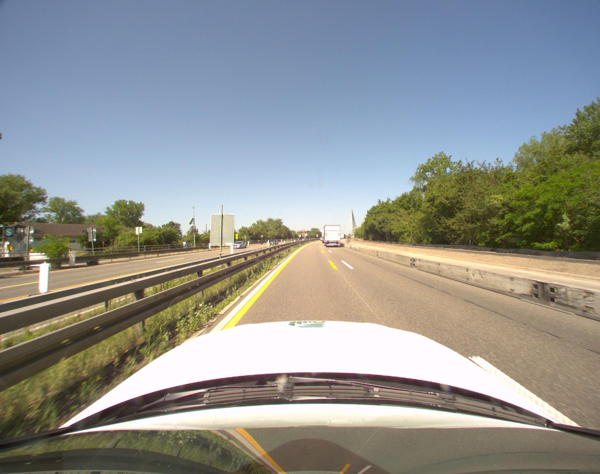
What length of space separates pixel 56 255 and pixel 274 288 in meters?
18.8

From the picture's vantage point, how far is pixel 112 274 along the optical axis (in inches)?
510

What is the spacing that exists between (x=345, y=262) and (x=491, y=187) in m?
16.1

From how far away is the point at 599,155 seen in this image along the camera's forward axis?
20328mm

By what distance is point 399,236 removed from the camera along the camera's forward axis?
39812 millimetres

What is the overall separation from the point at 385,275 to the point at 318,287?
329 centimetres

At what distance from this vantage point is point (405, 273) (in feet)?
29.9

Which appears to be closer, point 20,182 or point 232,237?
point 232,237

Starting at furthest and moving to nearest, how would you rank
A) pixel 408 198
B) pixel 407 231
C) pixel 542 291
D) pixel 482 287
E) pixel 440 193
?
pixel 408 198 > pixel 407 231 > pixel 440 193 > pixel 482 287 > pixel 542 291

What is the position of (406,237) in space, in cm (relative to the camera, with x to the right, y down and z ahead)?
(1739, 24, 3820)

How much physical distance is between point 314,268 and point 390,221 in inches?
1400

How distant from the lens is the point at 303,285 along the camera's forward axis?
6996 mm

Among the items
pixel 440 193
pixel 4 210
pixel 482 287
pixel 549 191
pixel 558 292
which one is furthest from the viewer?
pixel 440 193

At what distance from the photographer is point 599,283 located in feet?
22.6

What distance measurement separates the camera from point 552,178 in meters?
14.9

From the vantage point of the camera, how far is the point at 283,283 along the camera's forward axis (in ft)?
24.3

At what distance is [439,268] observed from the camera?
8.55m

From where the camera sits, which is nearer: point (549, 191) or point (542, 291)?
point (542, 291)

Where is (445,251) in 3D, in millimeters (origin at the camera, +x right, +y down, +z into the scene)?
(11247, 1257, 17833)

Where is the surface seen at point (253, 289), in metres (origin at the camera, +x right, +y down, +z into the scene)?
(-1.48, 1.54, 6.52)

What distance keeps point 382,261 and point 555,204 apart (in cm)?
1120

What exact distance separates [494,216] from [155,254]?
37593mm

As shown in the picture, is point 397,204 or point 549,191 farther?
point 397,204
